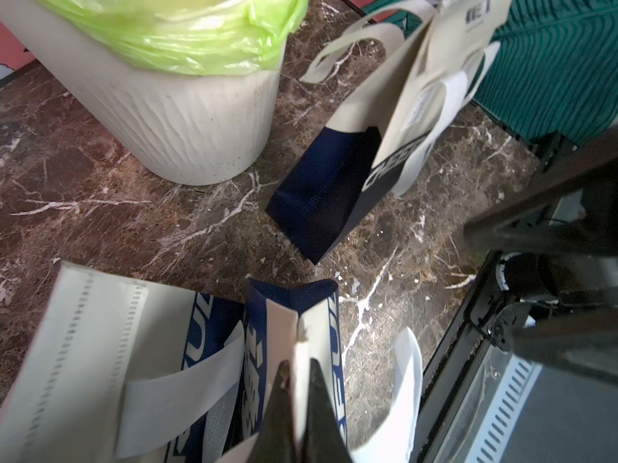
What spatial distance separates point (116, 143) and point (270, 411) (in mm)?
435

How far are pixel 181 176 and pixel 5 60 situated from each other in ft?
1.156

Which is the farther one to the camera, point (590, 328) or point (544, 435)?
point (544, 435)

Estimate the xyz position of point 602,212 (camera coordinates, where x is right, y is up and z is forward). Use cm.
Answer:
(14.3, 0.9, 13.6)

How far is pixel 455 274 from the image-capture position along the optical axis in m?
0.409

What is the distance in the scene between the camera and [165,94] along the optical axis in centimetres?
19.1

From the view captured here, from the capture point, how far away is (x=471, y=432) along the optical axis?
351 millimetres

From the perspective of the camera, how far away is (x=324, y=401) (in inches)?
2.93

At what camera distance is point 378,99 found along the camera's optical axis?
0.179 meters

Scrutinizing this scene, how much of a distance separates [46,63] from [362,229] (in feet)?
1.214

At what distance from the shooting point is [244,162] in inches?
14.17

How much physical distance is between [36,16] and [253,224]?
27.0cm

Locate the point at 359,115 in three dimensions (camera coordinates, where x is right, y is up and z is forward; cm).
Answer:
(3.6, 8.0, 19.1)

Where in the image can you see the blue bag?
(290,296)

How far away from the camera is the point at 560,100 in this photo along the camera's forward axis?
0.486m

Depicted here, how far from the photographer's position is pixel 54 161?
1.116ft

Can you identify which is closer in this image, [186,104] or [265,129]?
[186,104]

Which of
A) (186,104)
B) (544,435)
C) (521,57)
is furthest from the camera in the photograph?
(521,57)
